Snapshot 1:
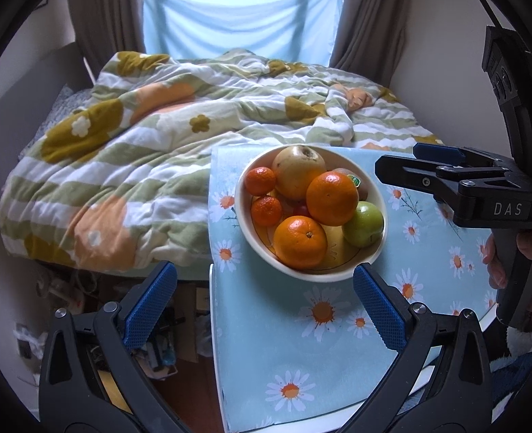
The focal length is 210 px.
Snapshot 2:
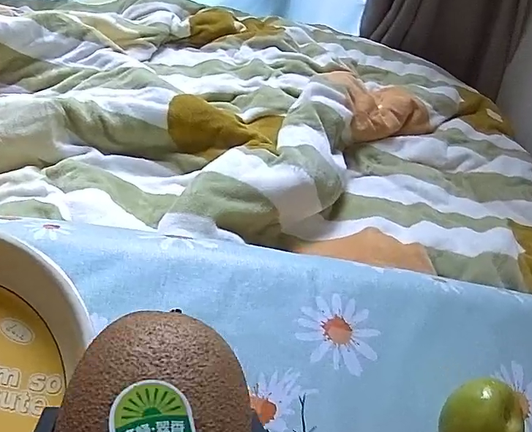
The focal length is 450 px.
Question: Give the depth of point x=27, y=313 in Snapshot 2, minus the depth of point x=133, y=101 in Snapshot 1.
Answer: -0.308 m

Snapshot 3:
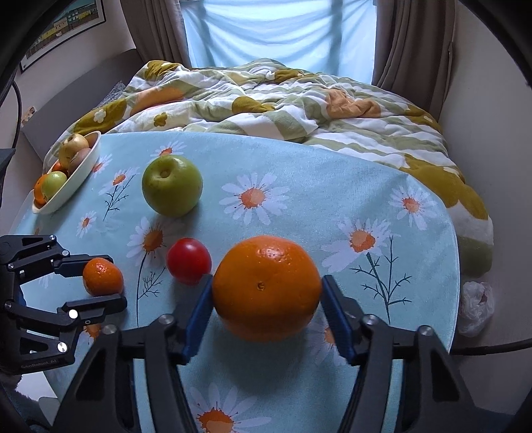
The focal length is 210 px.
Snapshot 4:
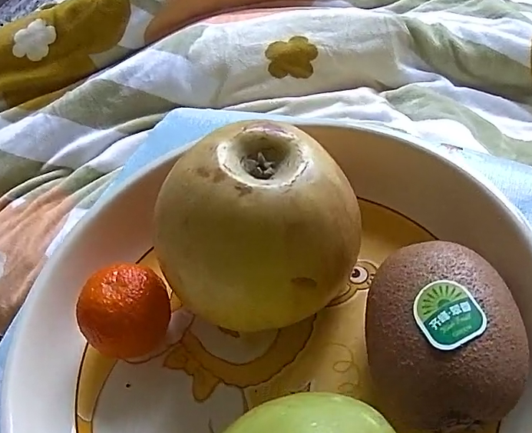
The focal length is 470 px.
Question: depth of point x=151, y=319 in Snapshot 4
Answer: ~0.163 m

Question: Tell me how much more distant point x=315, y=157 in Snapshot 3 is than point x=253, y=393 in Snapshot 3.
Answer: ~0.106 m

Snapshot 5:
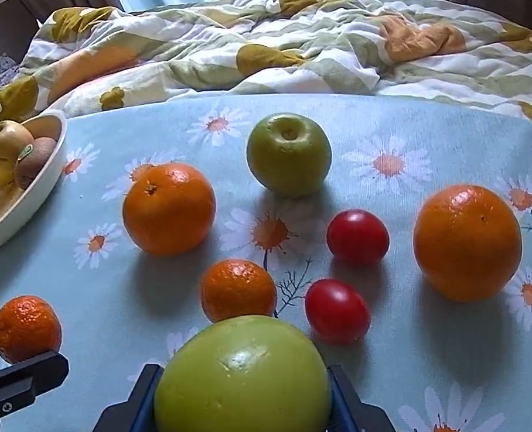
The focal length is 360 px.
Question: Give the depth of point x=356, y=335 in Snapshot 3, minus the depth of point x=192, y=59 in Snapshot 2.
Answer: -0.834 m

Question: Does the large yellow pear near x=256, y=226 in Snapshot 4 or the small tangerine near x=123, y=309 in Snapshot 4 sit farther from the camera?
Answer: The small tangerine

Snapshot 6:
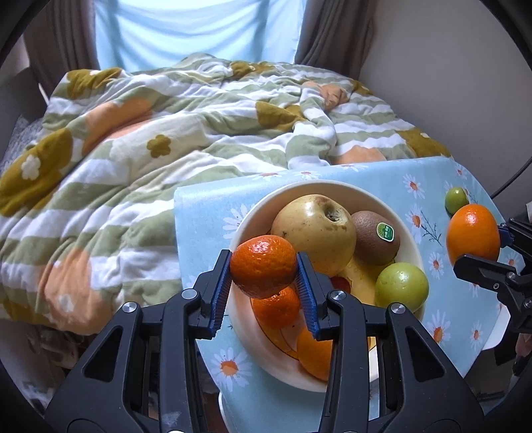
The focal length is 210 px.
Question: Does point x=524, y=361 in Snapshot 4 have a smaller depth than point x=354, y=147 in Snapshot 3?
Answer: Yes

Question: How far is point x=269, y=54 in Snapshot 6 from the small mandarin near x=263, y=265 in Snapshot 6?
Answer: ~1.474 m

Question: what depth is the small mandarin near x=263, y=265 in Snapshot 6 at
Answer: ~0.096 m

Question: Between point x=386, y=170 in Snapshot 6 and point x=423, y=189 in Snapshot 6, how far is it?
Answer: ~0.091 m

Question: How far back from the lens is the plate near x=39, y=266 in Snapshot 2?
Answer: ~0.210 m

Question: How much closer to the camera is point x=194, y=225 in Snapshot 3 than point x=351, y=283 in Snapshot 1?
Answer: 0.066 m

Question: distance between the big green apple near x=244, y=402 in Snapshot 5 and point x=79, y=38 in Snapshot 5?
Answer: ~1.184 m

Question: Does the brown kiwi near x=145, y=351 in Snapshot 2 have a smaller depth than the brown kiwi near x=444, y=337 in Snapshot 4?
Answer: Yes

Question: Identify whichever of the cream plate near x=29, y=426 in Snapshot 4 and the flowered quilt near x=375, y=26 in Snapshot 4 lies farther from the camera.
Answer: The flowered quilt

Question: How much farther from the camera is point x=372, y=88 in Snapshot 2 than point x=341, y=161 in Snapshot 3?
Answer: 0.713 m

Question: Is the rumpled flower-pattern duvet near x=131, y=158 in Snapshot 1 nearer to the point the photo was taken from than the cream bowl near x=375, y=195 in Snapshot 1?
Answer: No

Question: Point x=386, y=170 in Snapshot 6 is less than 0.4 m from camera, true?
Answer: Yes

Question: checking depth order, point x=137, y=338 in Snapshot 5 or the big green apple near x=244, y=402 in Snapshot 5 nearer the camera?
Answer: The big green apple near x=244, y=402 in Snapshot 5

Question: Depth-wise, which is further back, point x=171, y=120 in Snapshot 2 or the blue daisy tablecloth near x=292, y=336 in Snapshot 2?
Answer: Point x=171, y=120 in Snapshot 2

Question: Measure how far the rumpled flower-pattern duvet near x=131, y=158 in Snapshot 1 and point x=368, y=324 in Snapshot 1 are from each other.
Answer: ~0.678 m

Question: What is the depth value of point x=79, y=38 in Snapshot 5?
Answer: ~0.919 m

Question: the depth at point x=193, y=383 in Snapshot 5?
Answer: ~0.084 m

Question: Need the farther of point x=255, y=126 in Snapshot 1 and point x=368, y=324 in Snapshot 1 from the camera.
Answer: Point x=255, y=126 in Snapshot 1

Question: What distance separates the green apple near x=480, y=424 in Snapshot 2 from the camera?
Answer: ~0.194 m

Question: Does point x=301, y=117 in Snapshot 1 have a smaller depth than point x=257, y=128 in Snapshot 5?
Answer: No

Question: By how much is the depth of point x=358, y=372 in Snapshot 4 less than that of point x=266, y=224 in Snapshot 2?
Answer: 0.350 m

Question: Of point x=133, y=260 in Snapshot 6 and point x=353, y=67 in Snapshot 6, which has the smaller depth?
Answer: Point x=133, y=260 in Snapshot 6

